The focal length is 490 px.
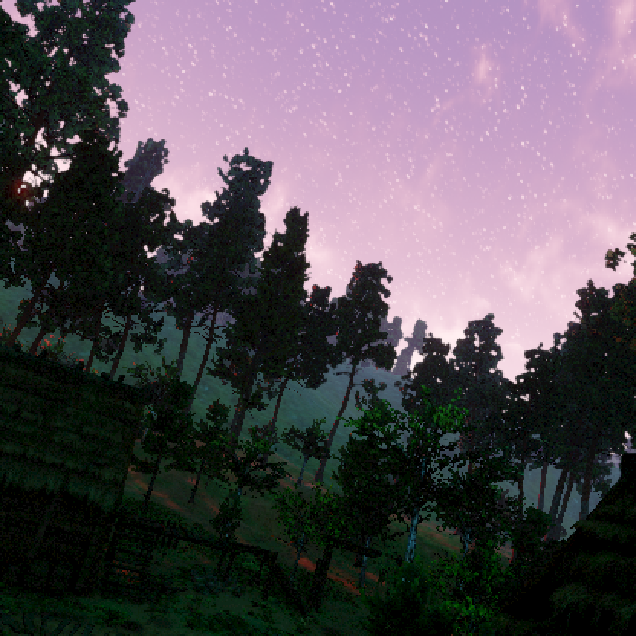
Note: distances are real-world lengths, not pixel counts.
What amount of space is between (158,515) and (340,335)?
39.4 meters

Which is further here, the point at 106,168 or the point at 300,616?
the point at 106,168

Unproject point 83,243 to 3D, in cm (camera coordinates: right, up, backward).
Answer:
(-2212, 696, -4381)

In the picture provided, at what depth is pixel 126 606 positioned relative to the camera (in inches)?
688

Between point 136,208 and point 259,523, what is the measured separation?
1454 inches

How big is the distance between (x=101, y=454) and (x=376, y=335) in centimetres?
4786

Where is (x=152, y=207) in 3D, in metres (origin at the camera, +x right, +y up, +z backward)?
(-20.58, 13.64, -58.17)

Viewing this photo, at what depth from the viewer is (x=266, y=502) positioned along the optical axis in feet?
155

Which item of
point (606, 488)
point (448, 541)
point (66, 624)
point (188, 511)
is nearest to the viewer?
point (66, 624)

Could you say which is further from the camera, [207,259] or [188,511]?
[207,259]

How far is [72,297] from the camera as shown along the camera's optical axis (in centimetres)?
4573

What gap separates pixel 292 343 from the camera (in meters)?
62.5

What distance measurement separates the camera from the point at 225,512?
28.6 metres

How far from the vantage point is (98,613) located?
15.8 meters

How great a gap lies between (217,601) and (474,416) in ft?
186

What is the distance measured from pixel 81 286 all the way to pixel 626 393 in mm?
59437

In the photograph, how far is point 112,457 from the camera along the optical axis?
19417 millimetres

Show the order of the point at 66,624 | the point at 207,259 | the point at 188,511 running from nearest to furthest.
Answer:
the point at 66,624
the point at 188,511
the point at 207,259

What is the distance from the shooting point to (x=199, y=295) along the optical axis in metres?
58.1

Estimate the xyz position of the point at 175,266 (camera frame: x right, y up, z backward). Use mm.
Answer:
(-21825, 7757, -71900)

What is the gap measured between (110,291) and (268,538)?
27.2 meters

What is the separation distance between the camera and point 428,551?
4904cm

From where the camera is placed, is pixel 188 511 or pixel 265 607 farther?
pixel 188 511
